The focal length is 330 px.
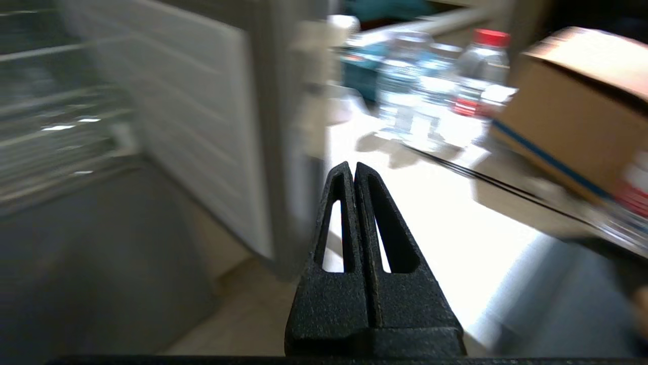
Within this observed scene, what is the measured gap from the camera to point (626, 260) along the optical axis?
1.444ft

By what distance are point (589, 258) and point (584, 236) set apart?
0.038 meters

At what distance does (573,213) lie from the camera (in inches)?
19.99

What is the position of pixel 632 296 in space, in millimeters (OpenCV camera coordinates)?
(377, 141, 402)

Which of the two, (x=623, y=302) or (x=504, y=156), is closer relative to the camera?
(x=623, y=302)

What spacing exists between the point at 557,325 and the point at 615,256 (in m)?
0.157

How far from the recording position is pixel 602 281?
1.369 feet

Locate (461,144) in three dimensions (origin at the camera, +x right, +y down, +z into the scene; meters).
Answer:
(0.262, -0.074, 0.637)

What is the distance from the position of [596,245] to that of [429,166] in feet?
0.855

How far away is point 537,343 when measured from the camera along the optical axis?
362 mm

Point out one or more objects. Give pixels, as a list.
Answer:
- white counter (455, 213)
- open door panel (203, 116)

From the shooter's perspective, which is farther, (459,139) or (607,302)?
(459,139)

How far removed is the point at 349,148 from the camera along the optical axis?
62.1 centimetres

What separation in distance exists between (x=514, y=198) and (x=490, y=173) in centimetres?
6.8

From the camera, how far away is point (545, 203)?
20.66 inches

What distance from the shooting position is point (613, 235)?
46.6 centimetres

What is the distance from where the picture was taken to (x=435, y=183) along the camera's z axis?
550mm

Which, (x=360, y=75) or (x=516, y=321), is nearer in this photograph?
(x=516, y=321)
